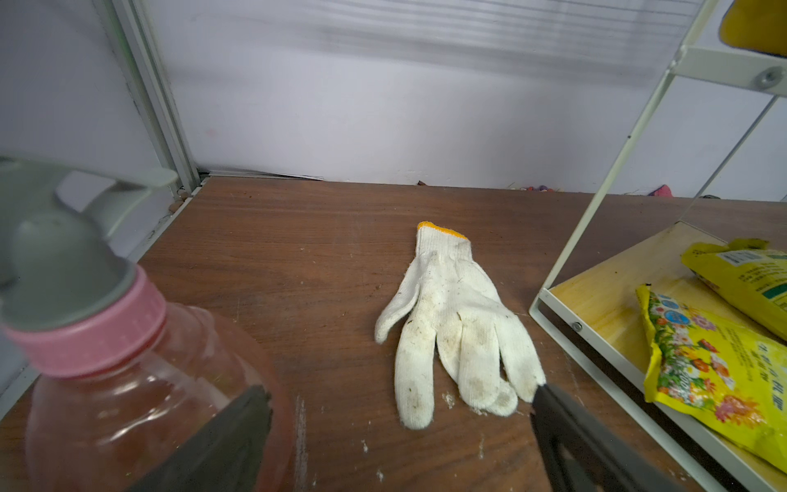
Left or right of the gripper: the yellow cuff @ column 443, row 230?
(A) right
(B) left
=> (A)
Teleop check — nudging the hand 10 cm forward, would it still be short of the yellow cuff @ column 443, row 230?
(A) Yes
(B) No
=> (A)
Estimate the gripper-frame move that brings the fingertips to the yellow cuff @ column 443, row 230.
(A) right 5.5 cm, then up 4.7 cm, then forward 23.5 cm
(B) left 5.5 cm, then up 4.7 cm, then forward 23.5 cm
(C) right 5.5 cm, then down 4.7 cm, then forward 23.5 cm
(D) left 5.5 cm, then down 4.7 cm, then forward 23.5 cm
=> (C)
